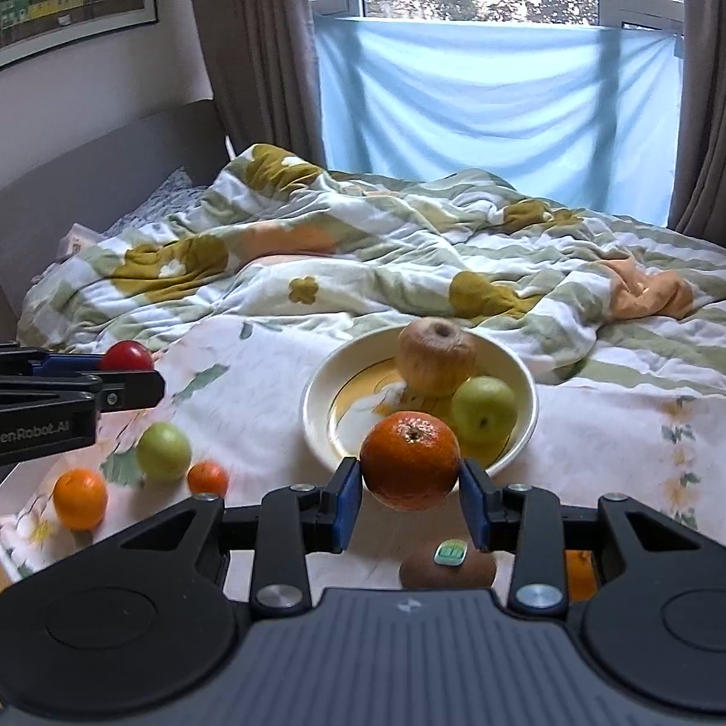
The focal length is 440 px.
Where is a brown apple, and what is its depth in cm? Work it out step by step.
Location: (435, 354)
Opposite edges: (396, 354), (476, 361)
Span in the image = sqrt((476 - 396)**2 + (361 - 354)**2) = 80 px
Actual span ~ 6.7 cm
Distance = focal length * actual span / span in the image = 440 * 6.7 / 80 = 36.9 cm
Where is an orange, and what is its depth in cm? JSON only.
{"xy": [81, 497], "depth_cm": 28.1}
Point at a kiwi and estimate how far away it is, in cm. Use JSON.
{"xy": [446, 570], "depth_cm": 23.7}
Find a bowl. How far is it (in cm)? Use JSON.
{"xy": [523, 388], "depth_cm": 36.3}
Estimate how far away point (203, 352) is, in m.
0.476
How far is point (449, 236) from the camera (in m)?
1.047
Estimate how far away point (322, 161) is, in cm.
150.1
